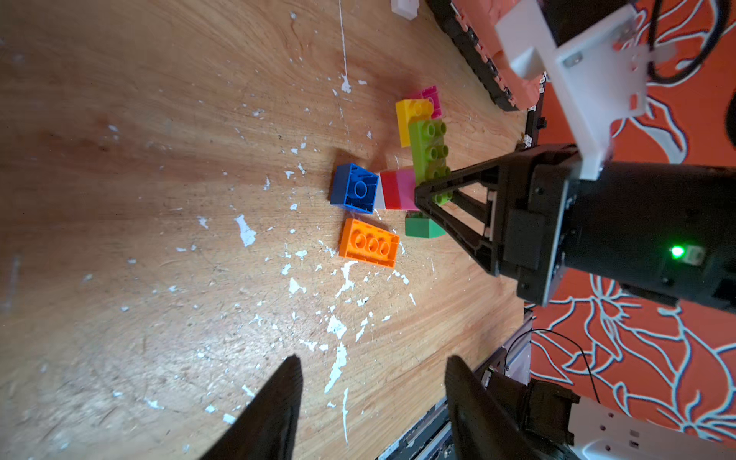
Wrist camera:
**what depth is the point at <91, 364> at
(in inches)**
4.9 inches.

**What depth does the camera see the point at <245, 166> at in inches?**
6.6 inches.

**Estimate how far from the lens the point at <284, 110> is. (in inches)**
7.3 inches.

**Of the point at <283, 278> and the point at <381, 93>, is the latter farther from the camera?**
Yes.

**how far the point at <381, 93> from the point at <389, 261>
(in inches)**
6.1 inches.

**The point at <389, 261>: less than 20 inches from camera?**
Yes.

**need distance the point at <91, 364> to the point at <284, 110>
(in inches)**
6.6 inches.

**Please verify whether the lens is less than 6 inches from the point at <373, 346>.**
No.

